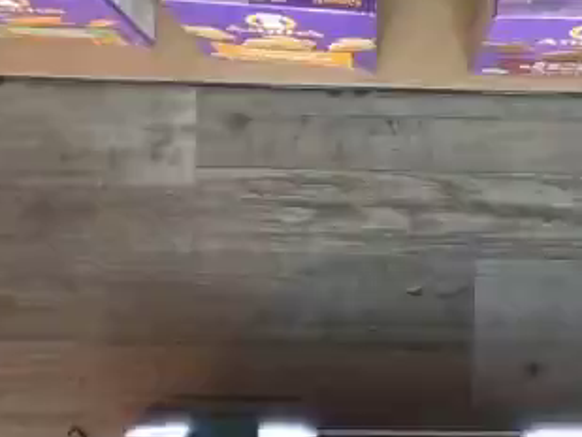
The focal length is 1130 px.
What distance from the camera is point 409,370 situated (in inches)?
39.19

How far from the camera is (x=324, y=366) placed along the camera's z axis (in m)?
1.002

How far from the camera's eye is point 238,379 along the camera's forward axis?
3.309 ft

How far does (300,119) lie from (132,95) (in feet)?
0.495

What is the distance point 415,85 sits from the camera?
93.5 cm

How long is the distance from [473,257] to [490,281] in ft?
0.086

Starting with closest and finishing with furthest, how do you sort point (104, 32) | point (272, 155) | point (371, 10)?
point (371, 10)
point (104, 32)
point (272, 155)

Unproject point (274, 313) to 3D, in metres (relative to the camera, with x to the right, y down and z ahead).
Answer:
(-0.015, 0.085, 1.008)

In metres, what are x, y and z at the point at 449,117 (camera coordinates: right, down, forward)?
(0.140, -0.089, 1.003)

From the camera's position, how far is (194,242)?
1017mm

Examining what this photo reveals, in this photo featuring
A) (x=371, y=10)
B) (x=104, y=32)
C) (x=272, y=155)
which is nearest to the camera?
(x=371, y=10)

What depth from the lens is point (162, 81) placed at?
980 mm

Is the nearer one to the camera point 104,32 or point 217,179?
point 104,32

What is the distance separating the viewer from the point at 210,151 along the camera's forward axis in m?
1.018

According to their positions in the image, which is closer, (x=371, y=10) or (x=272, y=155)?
(x=371, y=10)

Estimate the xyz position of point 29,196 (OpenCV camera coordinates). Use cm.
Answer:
(-23.3, -1.9, 103.1)

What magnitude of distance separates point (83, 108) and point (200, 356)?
0.802ft

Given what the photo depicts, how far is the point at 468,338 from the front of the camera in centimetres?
99.2

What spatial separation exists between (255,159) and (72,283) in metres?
0.198

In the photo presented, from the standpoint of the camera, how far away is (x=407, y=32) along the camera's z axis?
0.932 metres

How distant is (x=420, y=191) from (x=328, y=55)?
0.608 ft

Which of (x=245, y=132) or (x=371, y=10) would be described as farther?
(x=245, y=132)

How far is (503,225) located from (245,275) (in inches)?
9.19
